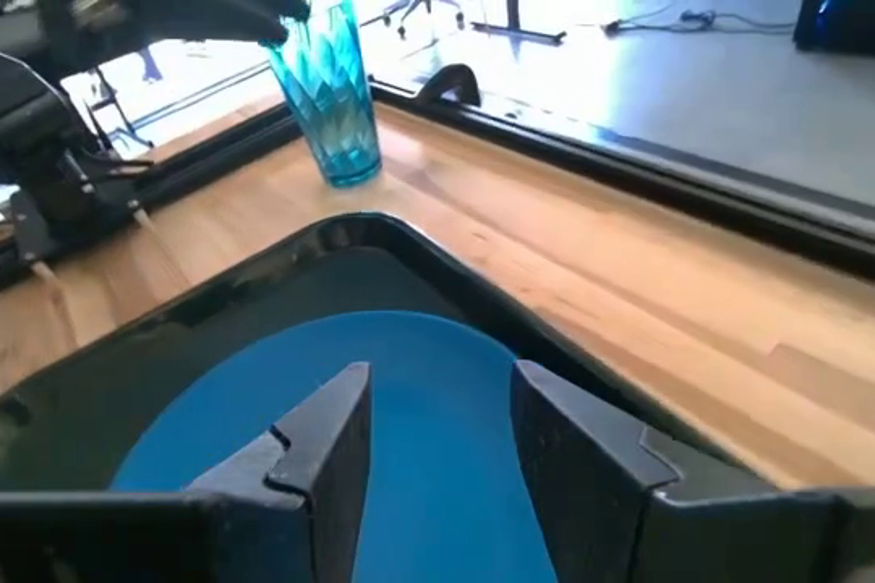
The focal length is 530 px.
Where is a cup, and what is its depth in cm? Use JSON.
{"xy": [316, 62], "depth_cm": 44.4}
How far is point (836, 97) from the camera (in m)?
2.019
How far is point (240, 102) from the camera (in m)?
0.714
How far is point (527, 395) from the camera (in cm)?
9.4
